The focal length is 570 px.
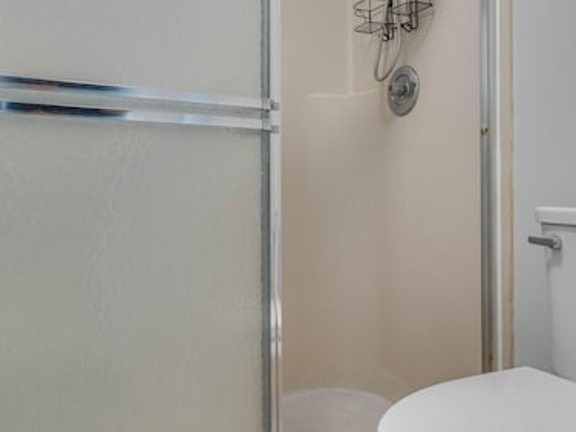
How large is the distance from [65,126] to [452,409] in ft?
2.71

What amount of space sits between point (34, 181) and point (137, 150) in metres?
0.18

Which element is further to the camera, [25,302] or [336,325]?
[336,325]

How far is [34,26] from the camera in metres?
0.95

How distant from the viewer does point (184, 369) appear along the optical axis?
1130mm

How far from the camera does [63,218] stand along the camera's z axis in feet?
3.28

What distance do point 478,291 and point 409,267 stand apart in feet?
0.98

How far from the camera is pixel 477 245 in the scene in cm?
159

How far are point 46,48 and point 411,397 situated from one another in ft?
2.93

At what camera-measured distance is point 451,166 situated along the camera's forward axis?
5.48 feet

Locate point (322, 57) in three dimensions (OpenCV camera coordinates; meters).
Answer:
(0.12, -0.57, 1.98)

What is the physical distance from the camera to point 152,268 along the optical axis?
109cm

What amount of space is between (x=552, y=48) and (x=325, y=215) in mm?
913

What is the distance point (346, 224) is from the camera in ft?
6.61

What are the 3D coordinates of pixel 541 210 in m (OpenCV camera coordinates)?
(0.55, -0.01, 1.23)

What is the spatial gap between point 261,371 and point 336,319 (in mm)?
848

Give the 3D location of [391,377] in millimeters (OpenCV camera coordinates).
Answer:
(350, 542, 1949)

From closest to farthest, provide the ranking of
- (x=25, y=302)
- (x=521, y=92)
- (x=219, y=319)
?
1. (x=25, y=302)
2. (x=219, y=319)
3. (x=521, y=92)

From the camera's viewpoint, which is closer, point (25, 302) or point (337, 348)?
point (25, 302)

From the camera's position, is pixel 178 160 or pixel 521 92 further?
pixel 521 92

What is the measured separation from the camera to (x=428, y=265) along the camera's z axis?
1782mm

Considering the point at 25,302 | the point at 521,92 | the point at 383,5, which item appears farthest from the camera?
the point at 383,5

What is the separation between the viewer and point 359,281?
2025 millimetres
